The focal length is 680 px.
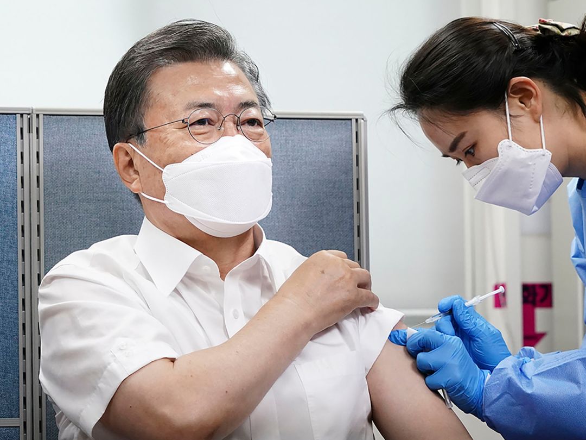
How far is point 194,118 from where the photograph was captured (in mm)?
1311

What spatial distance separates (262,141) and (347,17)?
147 cm

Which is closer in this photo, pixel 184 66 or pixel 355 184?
pixel 184 66

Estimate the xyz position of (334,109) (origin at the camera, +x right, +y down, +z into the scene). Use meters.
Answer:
(0.16, -0.43, 2.64)

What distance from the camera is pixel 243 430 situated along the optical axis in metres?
1.18

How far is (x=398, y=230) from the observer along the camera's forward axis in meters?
2.69

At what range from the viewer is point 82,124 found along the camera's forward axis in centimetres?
174

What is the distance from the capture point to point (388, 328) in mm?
1357

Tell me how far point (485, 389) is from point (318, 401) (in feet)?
1.25

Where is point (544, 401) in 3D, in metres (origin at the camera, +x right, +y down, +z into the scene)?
(0.48, 0.34, 1.29)

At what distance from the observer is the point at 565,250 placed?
2.66 meters

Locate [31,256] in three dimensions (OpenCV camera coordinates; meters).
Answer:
(-0.65, 0.09, 1.71)

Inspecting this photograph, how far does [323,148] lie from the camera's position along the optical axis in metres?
1.83

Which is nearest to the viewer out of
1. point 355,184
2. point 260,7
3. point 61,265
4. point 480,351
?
point 61,265

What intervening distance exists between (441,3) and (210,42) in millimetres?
1621

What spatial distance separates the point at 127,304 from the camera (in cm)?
119

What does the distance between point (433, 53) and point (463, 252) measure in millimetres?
1398

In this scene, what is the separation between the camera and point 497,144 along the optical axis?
1.47 meters

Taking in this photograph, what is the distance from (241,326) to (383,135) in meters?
1.59

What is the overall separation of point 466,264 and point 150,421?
74.5 inches

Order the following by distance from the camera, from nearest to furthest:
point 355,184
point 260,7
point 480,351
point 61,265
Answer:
1. point 61,265
2. point 480,351
3. point 355,184
4. point 260,7

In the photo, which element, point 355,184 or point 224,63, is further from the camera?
point 355,184

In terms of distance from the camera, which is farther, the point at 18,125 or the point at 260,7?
the point at 260,7
